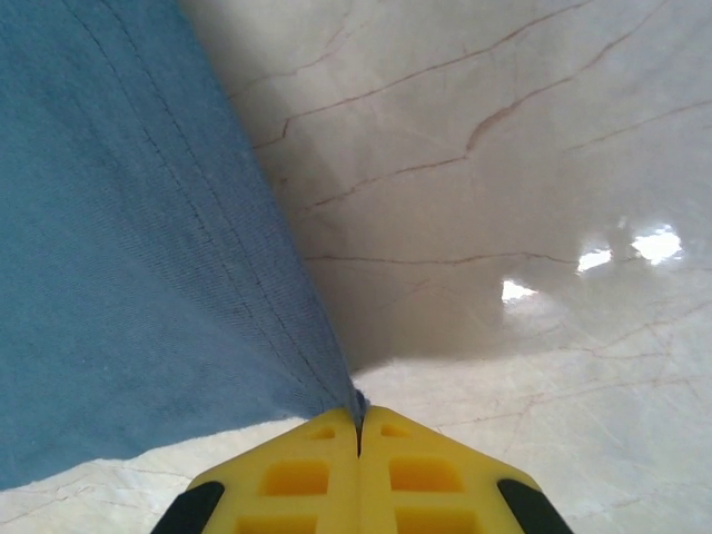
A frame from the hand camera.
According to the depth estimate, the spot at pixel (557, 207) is 0.08 m from the camera.
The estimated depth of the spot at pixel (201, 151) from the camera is 0.09 m.
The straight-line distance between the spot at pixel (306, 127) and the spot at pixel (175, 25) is 0.03 m.
